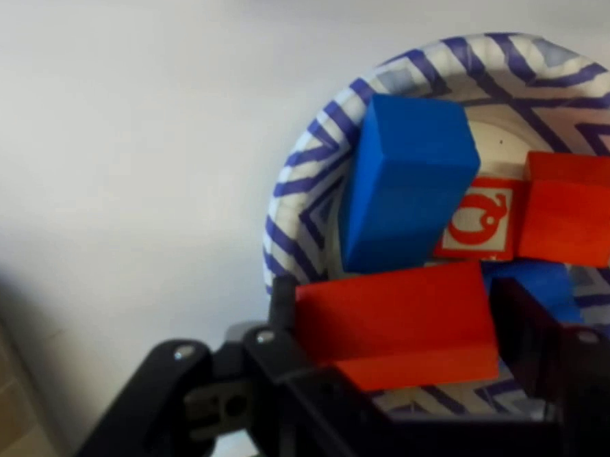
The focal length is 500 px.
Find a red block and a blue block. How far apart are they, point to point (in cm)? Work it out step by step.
Red block: pixel (396, 325), depth: about 15.5 cm
Blue block: pixel (418, 161), depth: about 15.2 cm
Gap in the image plane: about 5.1 cm
Depth gap = 15.5 - 15.2 = 0.3 cm
Total distance = sqrt(gap in the image plane^2 + depth gap^2) = sqrt(5.1^2 + 0.3^2) = 5.1 cm
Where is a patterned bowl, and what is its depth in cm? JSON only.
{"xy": [545, 101], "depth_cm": 18.1}
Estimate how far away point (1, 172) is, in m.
0.20
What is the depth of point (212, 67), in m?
0.19
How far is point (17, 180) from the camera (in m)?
0.21
